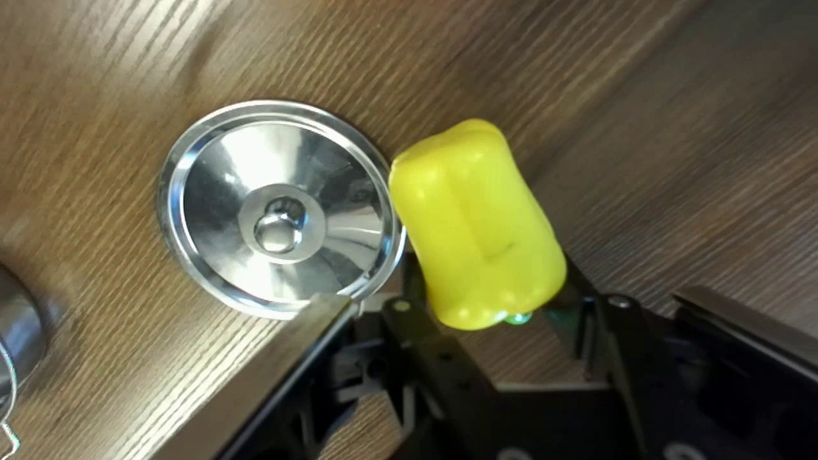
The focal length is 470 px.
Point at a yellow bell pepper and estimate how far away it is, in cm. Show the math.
Location: (476, 223)
Edge pixels: (432, 136), (517, 325)
Span in pixels = sqrt((517 - 432)^2 + (325 - 136)^2) = 207 px
True span: about 6.7 cm
Distance from the camera = focal length * true span / span in pixels = 470 * 6.7 / 207 = 15.2 cm
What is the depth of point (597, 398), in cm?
9.4
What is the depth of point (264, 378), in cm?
9.6
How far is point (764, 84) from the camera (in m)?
0.167
